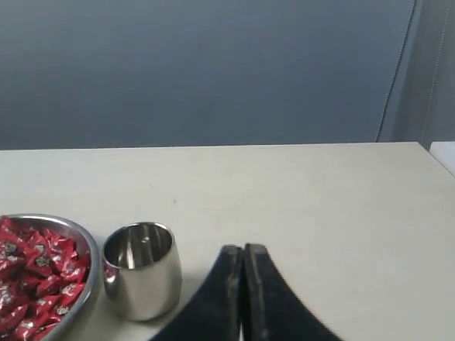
**Question:** which way to nudge the arm for the bowl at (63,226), left or right
Tell me briefly.
**Answer:** Easy: left.

**Question:** Please report the distance between the lens and the bowl. Tell me briefly.
**Answer:** Roughly 17.8 in from the viewpoint.

